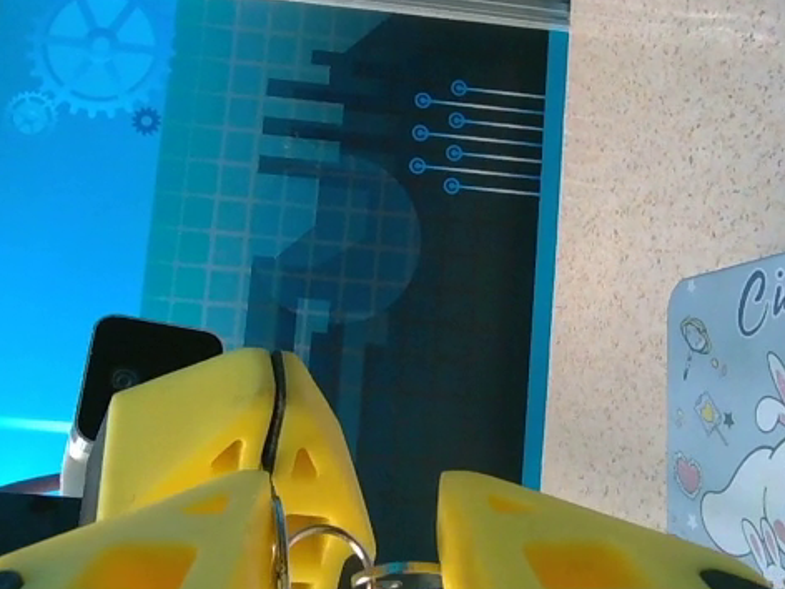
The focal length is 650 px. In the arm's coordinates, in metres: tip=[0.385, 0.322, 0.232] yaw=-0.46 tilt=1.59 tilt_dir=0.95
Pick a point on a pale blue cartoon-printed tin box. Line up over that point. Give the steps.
Pale blue cartoon-printed tin box: at (769, 336)
Spot straight below the gripper: right of the image
Error right in the image: about -0.010 m
Error up in the image: about 0.121 m
Image right, in the arm's axes = (cos(yaw), sin(yaw)) = (cos(-0.46), sin(-0.46)) = (0.896, -0.444)
Image up, in the arm's axes = (-sin(yaw), cos(yaw)) = (0.444, 0.896)
Move = error right * image right + error up * image up = -0.010 * (0.896, -0.444) + 0.121 * (0.444, 0.896) = (0.045, 0.113) m
Target = tip + move = (0.385, 0.322) + (0.045, 0.113) = (0.430, 0.435) m
Length of the move = sqrt(0.045^2 + 0.113^2) = 0.122 m
Already lined up (within 0.02 m)? 0.122 >= 0.02, so no
